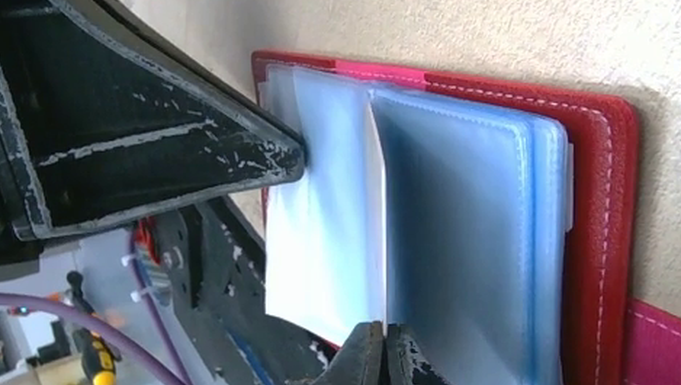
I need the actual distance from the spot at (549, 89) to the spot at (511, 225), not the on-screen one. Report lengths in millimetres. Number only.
29

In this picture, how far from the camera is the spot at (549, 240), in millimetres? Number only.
122

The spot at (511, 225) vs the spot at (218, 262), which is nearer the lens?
spot at (511, 225)

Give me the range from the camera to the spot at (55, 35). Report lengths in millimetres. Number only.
178

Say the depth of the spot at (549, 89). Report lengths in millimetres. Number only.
122

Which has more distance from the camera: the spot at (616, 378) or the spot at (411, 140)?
spot at (411, 140)

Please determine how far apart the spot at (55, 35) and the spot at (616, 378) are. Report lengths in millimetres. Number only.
165

